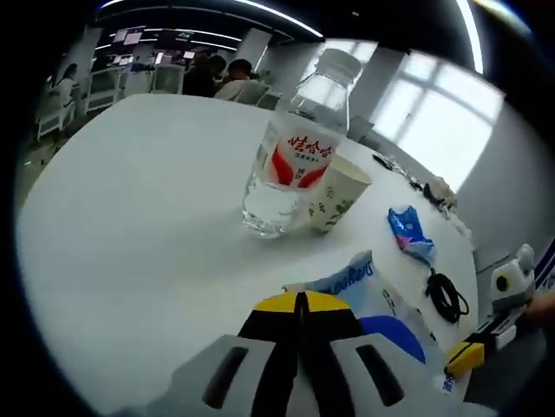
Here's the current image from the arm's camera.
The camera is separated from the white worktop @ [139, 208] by 12.9 centimetres.
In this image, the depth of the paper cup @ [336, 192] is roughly 18.2 centimetres.
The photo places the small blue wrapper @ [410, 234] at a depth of 31.0 centimetres.
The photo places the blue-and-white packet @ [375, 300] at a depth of 15.3 centimetres.
